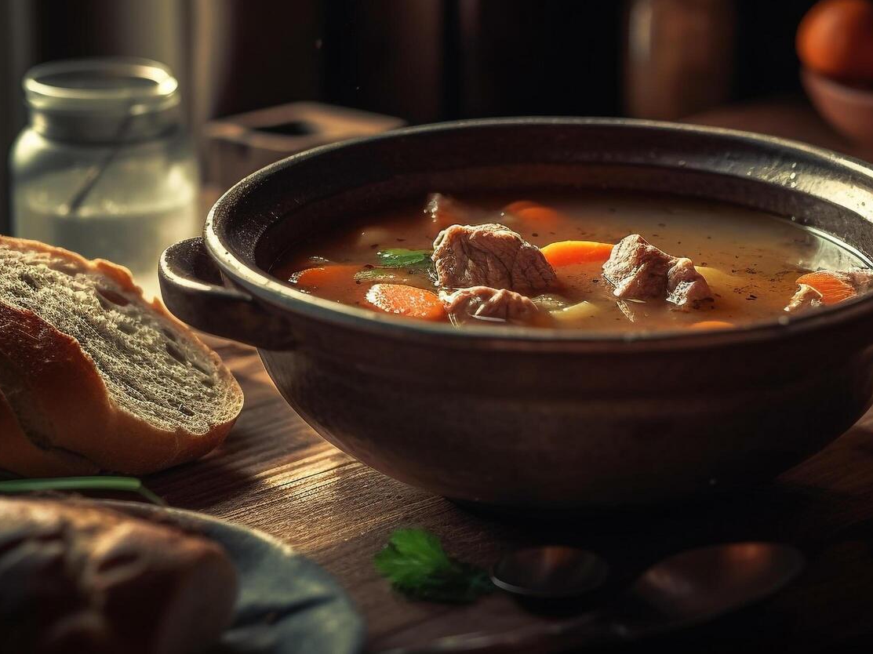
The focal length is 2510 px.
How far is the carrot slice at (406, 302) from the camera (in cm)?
101.1
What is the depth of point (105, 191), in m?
1.200
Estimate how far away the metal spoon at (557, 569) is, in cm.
93.9
